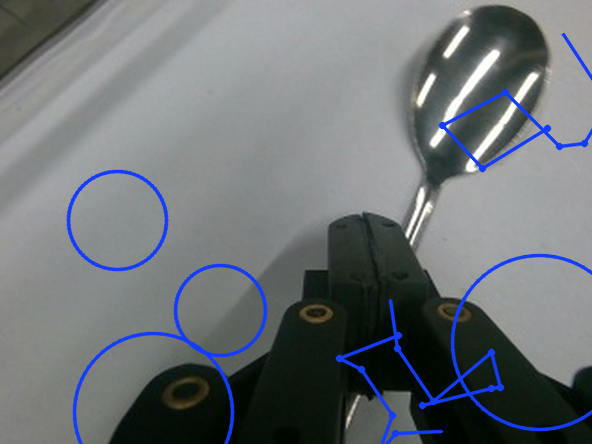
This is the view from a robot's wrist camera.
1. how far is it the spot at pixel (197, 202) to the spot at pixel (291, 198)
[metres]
My estimate is 0.027 m.
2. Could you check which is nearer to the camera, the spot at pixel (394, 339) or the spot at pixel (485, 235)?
Closer: the spot at pixel (394, 339)
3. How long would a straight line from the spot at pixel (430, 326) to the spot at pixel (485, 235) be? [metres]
Estimated: 0.059 m.
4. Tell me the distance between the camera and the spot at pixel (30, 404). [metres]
That's 0.104 m.
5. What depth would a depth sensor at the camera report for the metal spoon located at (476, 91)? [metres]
About 0.107 m.
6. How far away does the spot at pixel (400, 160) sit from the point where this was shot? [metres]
About 0.119 m.
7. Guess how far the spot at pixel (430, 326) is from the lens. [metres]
It's 0.065 m away.
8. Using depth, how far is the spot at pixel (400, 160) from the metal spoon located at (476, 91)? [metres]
About 0.028 m.
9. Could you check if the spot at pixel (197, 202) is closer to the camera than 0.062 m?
Nope
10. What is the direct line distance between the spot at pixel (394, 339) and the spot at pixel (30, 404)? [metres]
Somewhere around 0.093 m.
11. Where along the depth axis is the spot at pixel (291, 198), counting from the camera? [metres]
Roughly 0.117 m from the viewpoint.
